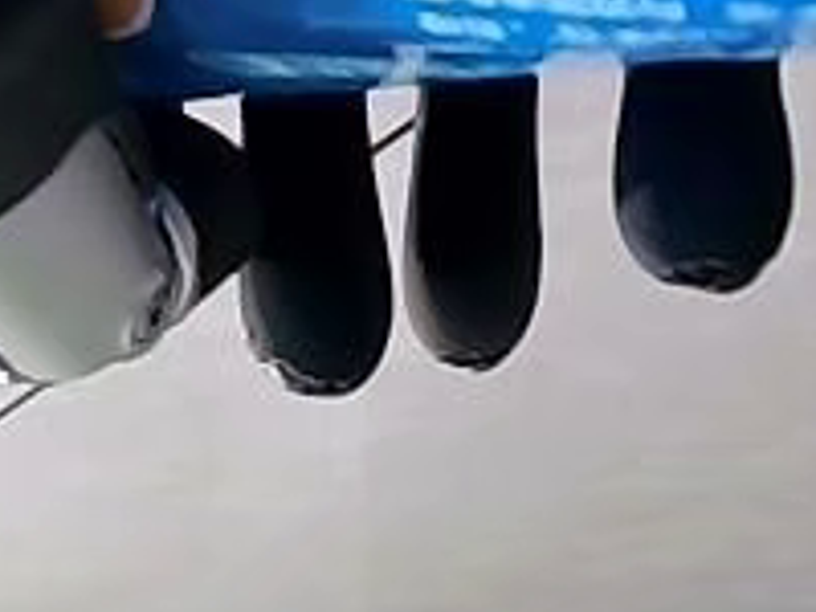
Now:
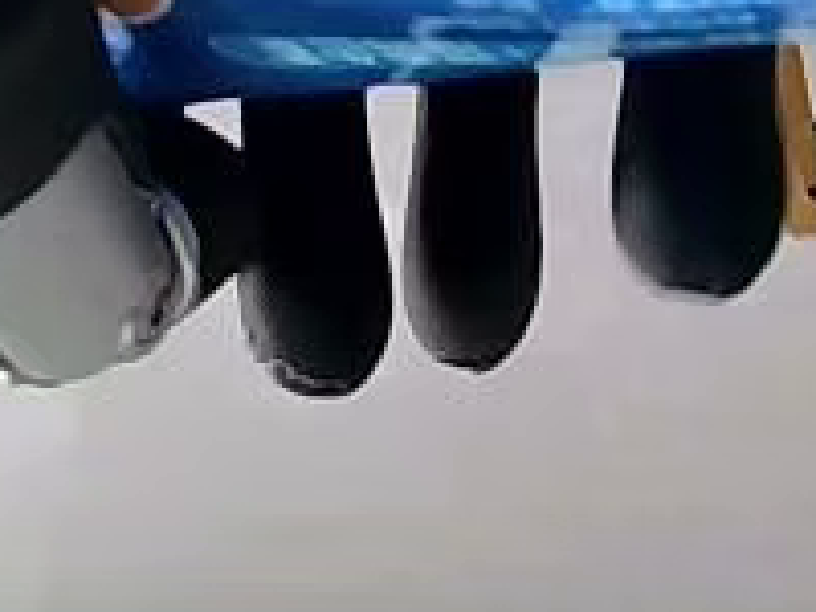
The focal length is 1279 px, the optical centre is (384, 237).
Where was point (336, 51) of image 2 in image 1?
on the gripper
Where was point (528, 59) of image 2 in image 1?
on the gripper
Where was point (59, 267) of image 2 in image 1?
on the gripper
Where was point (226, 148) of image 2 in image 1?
on the gripper
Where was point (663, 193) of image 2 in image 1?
on the gripper
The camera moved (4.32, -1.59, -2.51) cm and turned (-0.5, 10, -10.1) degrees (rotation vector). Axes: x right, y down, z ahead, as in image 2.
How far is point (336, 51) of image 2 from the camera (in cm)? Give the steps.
Match in image 1: it moves with the camera, so can't triangulate
Estimated depth ≈ 8.7 cm
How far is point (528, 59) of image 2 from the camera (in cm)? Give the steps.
Match in image 1: it moves with the camera, so can't triangulate
Estimated depth ≈ 8.4 cm
